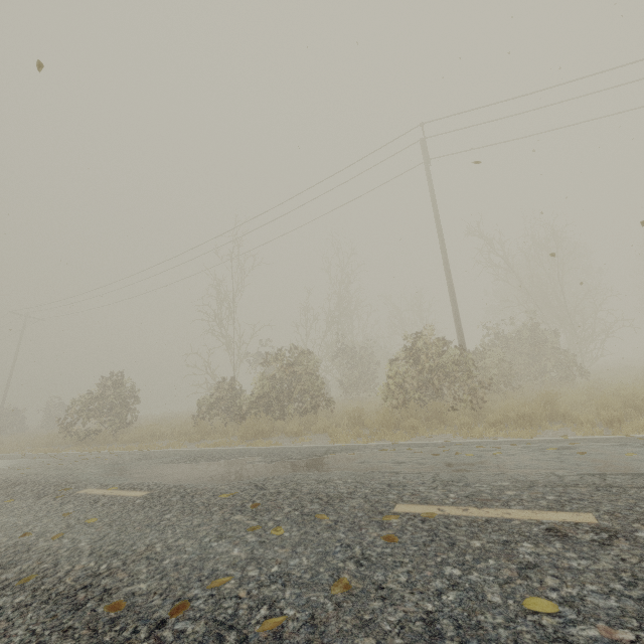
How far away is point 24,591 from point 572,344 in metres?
26.4

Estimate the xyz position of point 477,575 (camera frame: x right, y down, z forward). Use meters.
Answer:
(0.92, 1.50, 1.91)

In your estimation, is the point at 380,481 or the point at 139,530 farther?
the point at 380,481

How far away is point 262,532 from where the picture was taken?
2814mm

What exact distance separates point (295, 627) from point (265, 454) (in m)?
5.15

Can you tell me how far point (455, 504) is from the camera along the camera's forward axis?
115 inches

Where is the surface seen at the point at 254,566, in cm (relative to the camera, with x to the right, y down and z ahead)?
(-49, 175, 230)

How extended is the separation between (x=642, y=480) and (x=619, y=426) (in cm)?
396

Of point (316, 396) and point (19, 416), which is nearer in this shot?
point (316, 396)

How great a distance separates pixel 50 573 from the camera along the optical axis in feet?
8.44

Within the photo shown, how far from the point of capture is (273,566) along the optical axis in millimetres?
2273

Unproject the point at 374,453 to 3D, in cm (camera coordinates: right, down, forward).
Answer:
(91, 226, 555)

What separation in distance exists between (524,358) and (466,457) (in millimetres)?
13211

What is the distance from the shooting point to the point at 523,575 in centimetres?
186

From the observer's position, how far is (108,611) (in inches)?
78.0

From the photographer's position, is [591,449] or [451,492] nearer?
[451,492]

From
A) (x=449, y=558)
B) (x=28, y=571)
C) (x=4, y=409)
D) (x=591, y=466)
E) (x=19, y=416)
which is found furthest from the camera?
(x=19, y=416)

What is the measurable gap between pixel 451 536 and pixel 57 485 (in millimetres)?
6578

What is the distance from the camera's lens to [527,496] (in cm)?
291

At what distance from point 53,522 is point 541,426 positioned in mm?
8525

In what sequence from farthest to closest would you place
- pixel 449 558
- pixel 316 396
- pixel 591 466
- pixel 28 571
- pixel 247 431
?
1. pixel 316 396
2. pixel 247 431
3. pixel 591 466
4. pixel 28 571
5. pixel 449 558

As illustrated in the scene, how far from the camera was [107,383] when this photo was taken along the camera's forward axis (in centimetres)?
1554

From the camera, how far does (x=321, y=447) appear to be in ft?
22.6
